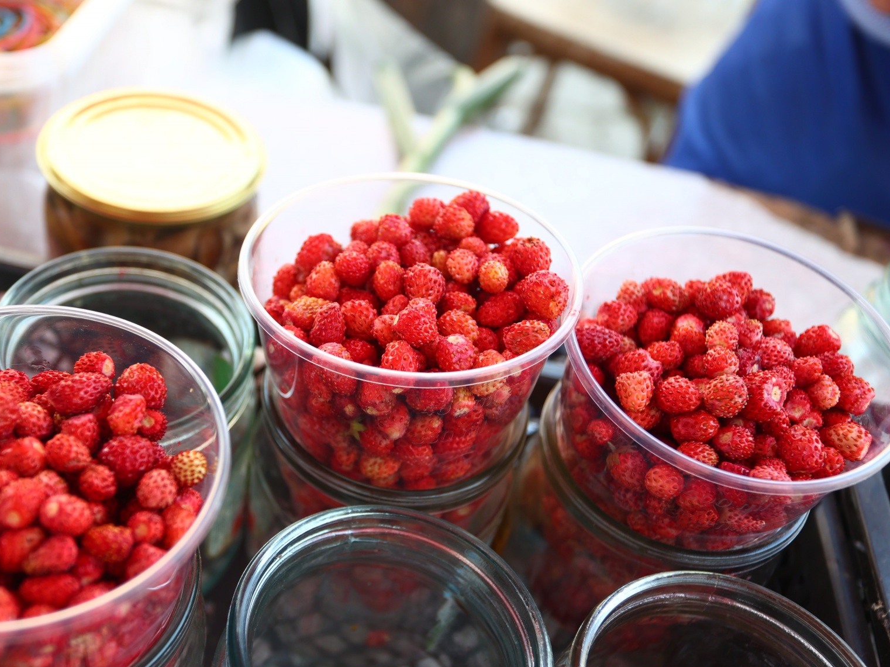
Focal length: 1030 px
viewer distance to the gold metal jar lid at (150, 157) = 40 cm
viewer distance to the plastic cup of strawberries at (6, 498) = 25 cm
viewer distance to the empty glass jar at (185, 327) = 39 cm
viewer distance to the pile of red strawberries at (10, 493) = 25 cm
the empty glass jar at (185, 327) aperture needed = 9 cm
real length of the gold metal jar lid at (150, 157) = 9 cm
